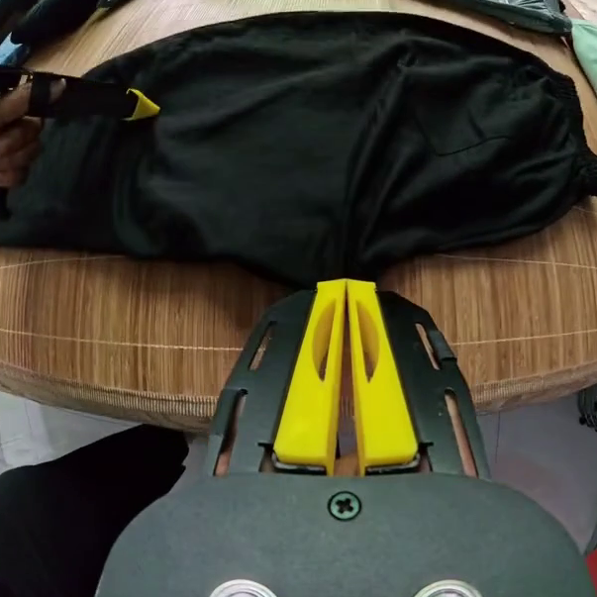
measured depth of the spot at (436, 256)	18.4 centimetres
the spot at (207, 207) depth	18.3 centimetres
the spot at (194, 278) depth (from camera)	19.7 centimetres
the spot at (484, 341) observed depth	17.3 centimetres
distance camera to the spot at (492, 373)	17.0 centimetres
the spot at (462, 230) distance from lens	17.4 centimetres
